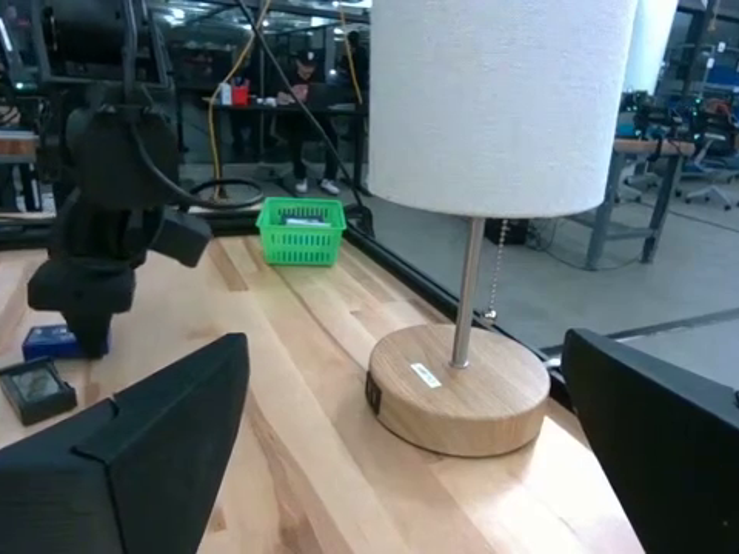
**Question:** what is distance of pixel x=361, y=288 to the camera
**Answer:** About 0.604 metres.

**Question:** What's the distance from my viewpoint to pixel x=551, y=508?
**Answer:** About 0.306 metres.

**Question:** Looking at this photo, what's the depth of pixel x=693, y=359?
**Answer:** About 2.287 metres.

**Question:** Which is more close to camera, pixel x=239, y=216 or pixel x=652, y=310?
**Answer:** Pixel x=239, y=216.

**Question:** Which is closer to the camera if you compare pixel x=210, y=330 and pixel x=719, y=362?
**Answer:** Pixel x=210, y=330.

